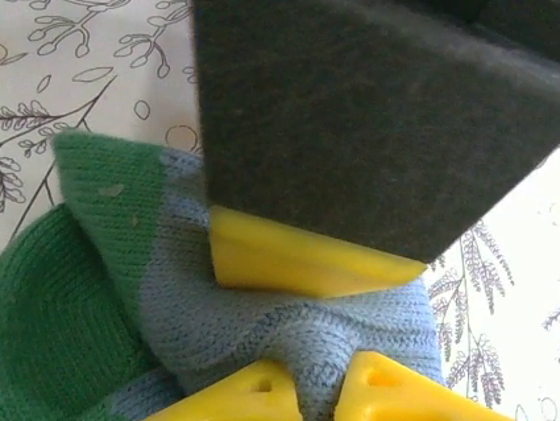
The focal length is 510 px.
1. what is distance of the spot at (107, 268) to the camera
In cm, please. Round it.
11 cm.
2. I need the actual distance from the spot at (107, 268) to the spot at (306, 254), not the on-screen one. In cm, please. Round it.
5 cm.
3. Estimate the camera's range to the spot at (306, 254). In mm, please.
74 mm.
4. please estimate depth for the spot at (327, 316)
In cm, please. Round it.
9 cm.
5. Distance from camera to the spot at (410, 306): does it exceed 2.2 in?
Yes.
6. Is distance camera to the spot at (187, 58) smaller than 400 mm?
Yes.
